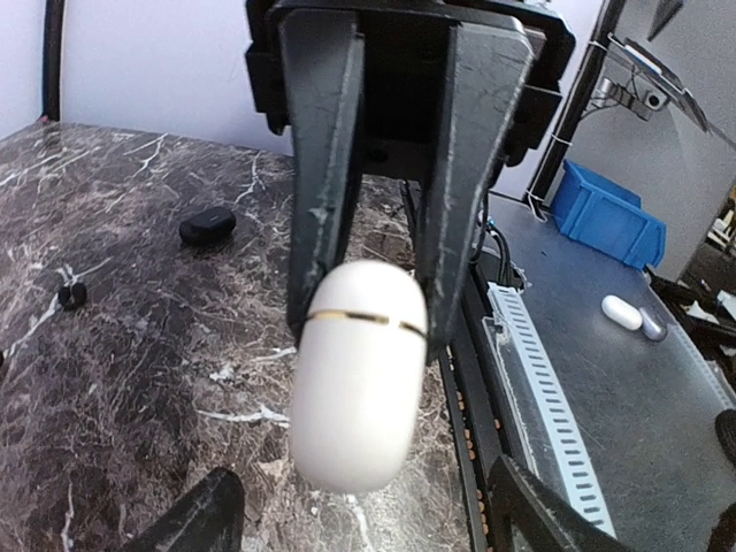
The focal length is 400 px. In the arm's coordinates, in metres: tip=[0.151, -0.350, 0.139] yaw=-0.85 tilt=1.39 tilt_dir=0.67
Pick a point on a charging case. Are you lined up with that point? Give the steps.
Charging case: at (354, 397)
Where the gripper would land if lowered vertically: (368, 486)
Offset right in the image: about -0.015 m
Offset up in the image: about -0.008 m (measured in the arm's xy plane; from this camera angle, the point appears above the landing spot)
Image right, in the arm's axes = (cos(yaw), sin(yaw)) = (cos(-0.85), sin(-0.85)) = (0.660, -0.751)
Image up, in the arm's axes = (-sin(yaw), cos(yaw)) = (0.751, 0.660)
Move = offset right * image right + offset up * image up = -0.015 * (0.660, -0.751) + (-0.008) * (0.751, 0.660) = (-0.016, 0.006) m
Goal = tip + move = (0.151, -0.350) + (-0.016, 0.006) = (0.135, -0.344) m
Distance to move = sqrt((-0.016)^2 + 0.006^2) = 0.017 m
Lined up (within 0.02 m)? 0.017 < 0.02, so yes
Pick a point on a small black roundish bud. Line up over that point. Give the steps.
Small black roundish bud: at (71, 296)
Where the gripper would land if lowered vertically: (368, 486)
Offset right in the image: about -0.215 m
Offset up in the image: about 0.164 m
Image right, in the arm's axes = (cos(yaw), sin(yaw)) = (cos(-0.85), sin(-0.85)) = (0.660, -0.751)
Image up, in the arm's axes = (-sin(yaw), cos(yaw)) = (0.751, 0.660)
Move = offset right * image right + offset up * image up = -0.215 * (0.660, -0.751) + 0.164 * (0.751, 0.660) = (-0.019, 0.270) m
Goal = tip + move = (0.151, -0.350) + (-0.019, 0.270) = (0.132, -0.080) m
Distance to move = sqrt((-0.019)^2 + 0.270^2) = 0.271 m
Lined up before moving (within 0.02 m)? 0.271 >= 0.02, so no
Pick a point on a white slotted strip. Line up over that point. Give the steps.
White slotted strip: at (541, 391)
Where the gripper would land if lowered vertically: (368, 486)
Offset right in the image: about 0.199 m
Offset up in the image: about 0.162 m
Image right, in the arm's axes = (cos(yaw), sin(yaw)) = (cos(-0.85), sin(-0.85)) = (0.660, -0.751)
Image up, in the arm's axes = (-sin(yaw), cos(yaw)) = (0.751, 0.660)
Move = offset right * image right + offset up * image up = 0.199 * (0.660, -0.751) + 0.162 * (0.751, 0.660) = (0.253, -0.043) m
Goal = tip + move = (0.151, -0.350) + (0.253, -0.043) = (0.404, -0.393) m
Distance to move = sqrt(0.253^2 + (-0.043)^2) = 0.257 m
Lined up before moving (within 0.02 m)? 0.257 >= 0.02, so no
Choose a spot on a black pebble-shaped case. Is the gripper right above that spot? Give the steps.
Black pebble-shaped case: at (208, 224)
Where the gripper would land if lowered vertically: (368, 486)
Offset right in the image: about -0.130 m
Offset up in the image: about 0.286 m
Image right, in the arm's axes = (cos(yaw), sin(yaw)) = (cos(-0.85), sin(-0.85)) = (0.660, -0.751)
Image up, in the arm's axes = (-sin(yaw), cos(yaw)) = (0.751, 0.660)
Move = offset right * image right + offset up * image up = -0.130 * (0.660, -0.751) + 0.286 * (0.751, 0.660) = (0.129, 0.286) m
Goal = tip + move = (0.151, -0.350) + (0.129, 0.286) = (0.280, -0.064) m
Distance to move = sqrt(0.129^2 + 0.286^2) = 0.314 m
Lined up (within 0.02 m)? 0.314 >= 0.02, so no
